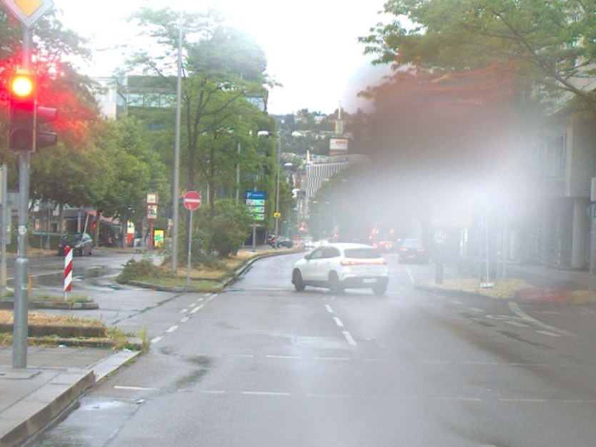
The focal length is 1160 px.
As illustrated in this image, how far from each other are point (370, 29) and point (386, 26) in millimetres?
796

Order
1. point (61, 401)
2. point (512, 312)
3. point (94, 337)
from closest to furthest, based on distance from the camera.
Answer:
point (61, 401)
point (94, 337)
point (512, 312)

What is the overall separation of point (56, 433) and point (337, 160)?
32.7 m

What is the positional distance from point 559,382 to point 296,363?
3.54 meters

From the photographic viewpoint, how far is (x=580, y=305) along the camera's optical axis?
3300cm

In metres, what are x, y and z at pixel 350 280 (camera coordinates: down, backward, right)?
(1.73, -36.64, 1.67)

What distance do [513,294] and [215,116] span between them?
78.6 feet

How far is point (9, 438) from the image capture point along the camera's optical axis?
28.2 feet

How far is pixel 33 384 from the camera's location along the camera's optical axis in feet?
36.8

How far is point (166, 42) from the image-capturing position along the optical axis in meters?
46.3

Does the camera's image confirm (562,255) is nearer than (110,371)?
No

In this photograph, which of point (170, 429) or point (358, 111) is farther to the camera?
point (358, 111)

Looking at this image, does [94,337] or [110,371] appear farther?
[94,337]

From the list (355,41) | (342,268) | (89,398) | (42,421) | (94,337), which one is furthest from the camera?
(355,41)

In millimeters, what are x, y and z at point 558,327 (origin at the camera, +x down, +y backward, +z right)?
(2158, -24980, 5662)

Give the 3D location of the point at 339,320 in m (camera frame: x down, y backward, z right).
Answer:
(2.00, -24.77, 0.89)

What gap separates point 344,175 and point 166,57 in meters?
10.1

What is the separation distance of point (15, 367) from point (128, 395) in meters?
2.42

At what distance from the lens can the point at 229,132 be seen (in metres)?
58.0

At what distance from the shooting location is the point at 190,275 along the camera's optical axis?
139 feet

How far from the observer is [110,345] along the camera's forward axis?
16.5 m

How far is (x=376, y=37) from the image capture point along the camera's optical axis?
46202mm

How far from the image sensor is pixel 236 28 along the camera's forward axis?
49265 mm
